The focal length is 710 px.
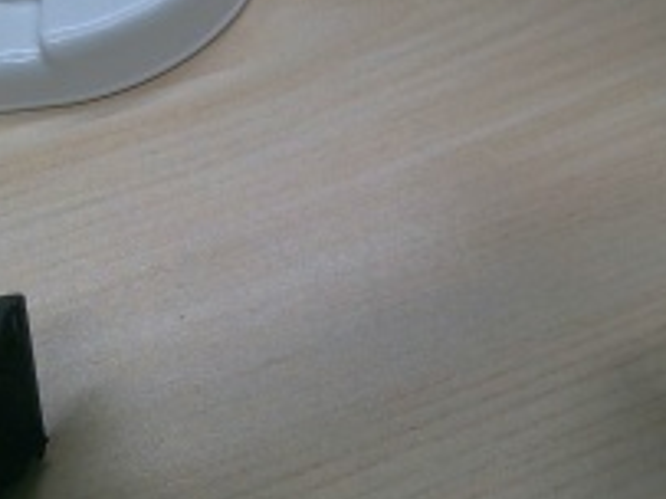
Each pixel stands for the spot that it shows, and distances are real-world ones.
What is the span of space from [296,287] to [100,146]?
45mm

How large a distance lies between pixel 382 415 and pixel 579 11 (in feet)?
0.293

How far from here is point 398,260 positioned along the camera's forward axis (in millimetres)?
114

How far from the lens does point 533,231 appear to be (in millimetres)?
117

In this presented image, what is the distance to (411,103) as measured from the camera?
0.426 feet

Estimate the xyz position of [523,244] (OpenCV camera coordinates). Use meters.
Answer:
(0.031, -0.001, 0.116)

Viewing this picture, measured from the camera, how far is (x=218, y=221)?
118 millimetres

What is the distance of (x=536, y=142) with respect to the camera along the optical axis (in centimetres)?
12.6

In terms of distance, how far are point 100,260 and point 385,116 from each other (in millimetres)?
55

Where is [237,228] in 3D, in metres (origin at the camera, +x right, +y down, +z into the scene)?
(-0.016, -0.003, 0.117)

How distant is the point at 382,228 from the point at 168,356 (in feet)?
0.130

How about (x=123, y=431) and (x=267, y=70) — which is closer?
(x=123, y=431)

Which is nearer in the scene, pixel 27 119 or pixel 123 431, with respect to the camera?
pixel 123 431

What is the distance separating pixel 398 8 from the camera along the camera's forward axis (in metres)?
0.141

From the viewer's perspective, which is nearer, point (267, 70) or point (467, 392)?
point (467, 392)

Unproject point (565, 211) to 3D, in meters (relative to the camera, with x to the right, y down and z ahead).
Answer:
(0.038, -0.006, 0.119)

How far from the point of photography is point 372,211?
119mm

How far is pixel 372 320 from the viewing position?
0.359 ft

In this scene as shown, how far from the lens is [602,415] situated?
103mm

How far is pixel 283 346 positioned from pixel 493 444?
0.034 meters
